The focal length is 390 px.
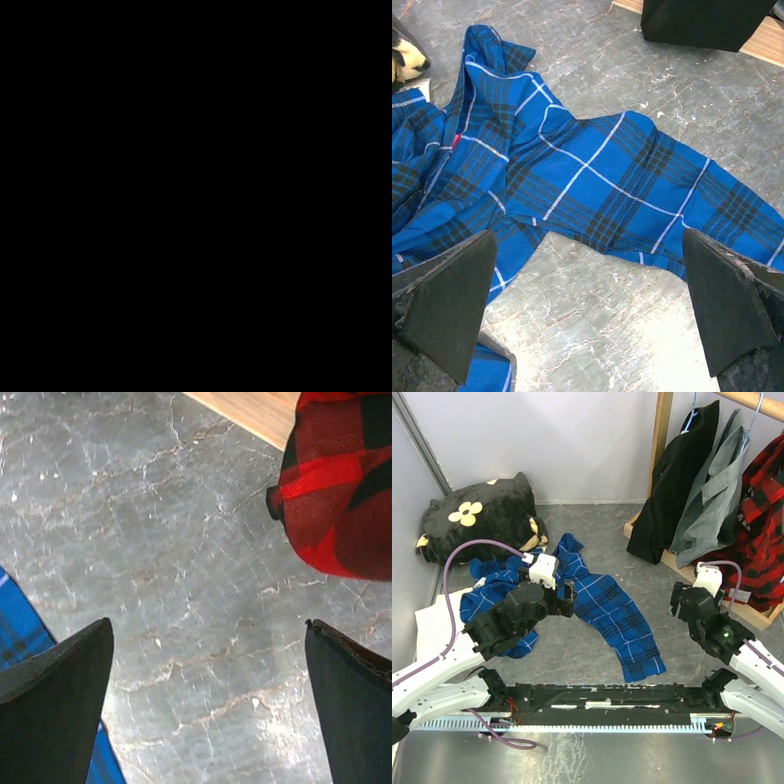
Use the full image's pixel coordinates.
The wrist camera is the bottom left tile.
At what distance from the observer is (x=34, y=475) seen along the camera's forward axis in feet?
0.984

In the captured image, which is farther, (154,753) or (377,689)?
(154,753)

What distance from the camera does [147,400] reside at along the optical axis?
0.302 metres

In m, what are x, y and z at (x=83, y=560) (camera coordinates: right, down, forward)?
(-0.082, -0.020, 0.288)

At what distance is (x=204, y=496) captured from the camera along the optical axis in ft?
0.944

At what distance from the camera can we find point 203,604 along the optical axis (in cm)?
27.7

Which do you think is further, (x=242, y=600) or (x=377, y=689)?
(x=242, y=600)

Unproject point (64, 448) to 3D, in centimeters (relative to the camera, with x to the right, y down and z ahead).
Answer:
(-10.0, -10.7, 30.1)

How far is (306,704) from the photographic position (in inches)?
10.31

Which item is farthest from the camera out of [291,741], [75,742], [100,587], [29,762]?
[100,587]

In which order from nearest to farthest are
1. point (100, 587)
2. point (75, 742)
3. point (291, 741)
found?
point (75, 742), point (291, 741), point (100, 587)

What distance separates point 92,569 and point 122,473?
76 millimetres

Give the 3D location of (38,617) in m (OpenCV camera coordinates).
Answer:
(-0.113, 0.021, 0.284)

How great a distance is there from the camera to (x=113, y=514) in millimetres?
291

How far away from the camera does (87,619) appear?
0.923 ft

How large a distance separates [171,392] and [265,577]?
161 millimetres

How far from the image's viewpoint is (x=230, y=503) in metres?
0.285

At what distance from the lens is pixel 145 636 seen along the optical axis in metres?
0.277

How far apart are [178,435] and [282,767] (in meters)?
0.251

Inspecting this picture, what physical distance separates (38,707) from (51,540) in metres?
0.226

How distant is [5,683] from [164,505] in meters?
0.218

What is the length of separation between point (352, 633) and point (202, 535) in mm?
127

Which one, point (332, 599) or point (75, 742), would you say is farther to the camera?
point (332, 599)
